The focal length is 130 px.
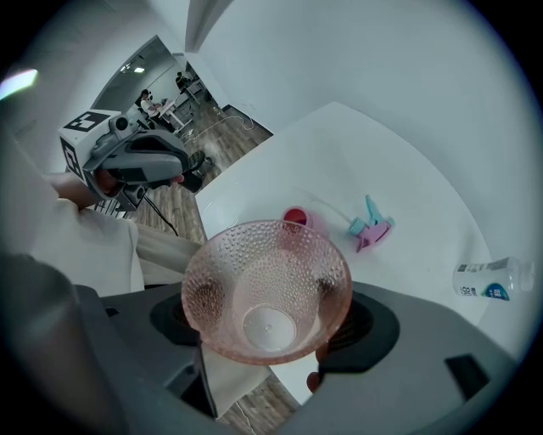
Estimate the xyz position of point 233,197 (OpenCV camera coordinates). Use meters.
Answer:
(-0.096, -0.053, 0.341)

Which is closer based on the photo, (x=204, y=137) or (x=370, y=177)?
(x=370, y=177)

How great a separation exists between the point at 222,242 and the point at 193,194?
1914mm

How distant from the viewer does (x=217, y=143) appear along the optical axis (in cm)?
191.4

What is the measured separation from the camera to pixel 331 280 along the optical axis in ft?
0.236

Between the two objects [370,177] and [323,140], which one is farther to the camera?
[323,140]

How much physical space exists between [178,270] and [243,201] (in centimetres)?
22.1

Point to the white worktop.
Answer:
(408, 171)

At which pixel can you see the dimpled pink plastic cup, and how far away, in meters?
(266, 285), 0.094 meters

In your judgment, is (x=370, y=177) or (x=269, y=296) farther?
(x=370, y=177)

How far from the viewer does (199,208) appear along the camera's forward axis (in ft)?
1.227

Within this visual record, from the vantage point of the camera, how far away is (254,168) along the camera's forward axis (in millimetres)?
349

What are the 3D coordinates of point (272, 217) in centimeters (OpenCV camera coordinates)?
(0.9, 0.0, 28.5)

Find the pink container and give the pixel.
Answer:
(297, 219)

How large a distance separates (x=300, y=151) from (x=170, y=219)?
82.11 inches

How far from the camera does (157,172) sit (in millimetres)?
109

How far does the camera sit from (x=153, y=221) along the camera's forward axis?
73.52 inches

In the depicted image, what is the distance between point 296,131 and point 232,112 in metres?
2.761

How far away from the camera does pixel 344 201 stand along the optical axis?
241 mm

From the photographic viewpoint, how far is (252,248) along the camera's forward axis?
9.7cm
